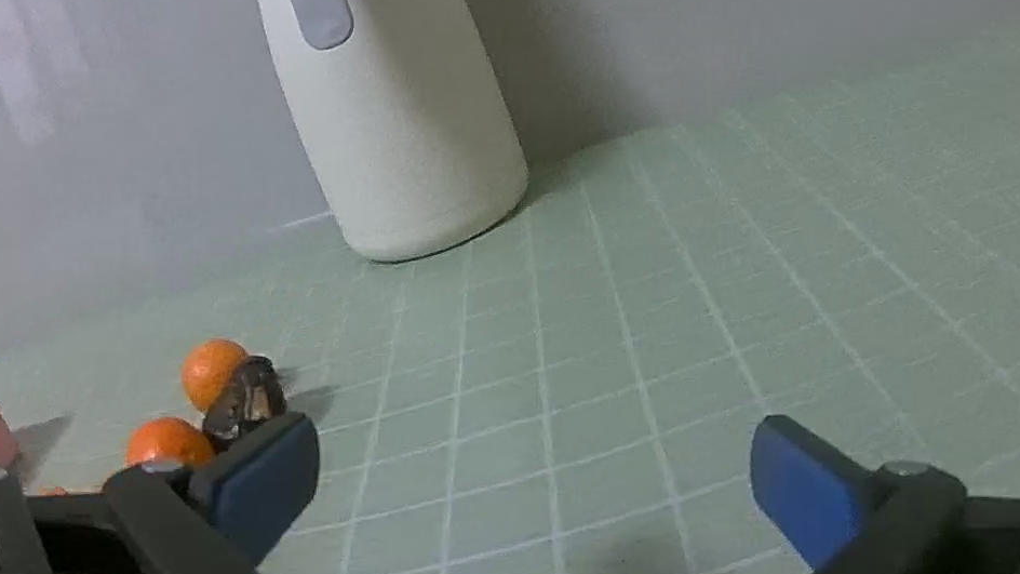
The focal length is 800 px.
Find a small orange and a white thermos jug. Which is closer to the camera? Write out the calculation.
Small orange: pixel (205, 371), depth ≈ 35.8 cm
White thermos jug: pixel (391, 88), depth ≈ 44.5 cm
Comparison: 35.8 < 44.5
Closer: small orange
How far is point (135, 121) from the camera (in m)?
0.58
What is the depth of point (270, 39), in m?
0.46
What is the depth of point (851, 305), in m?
0.29
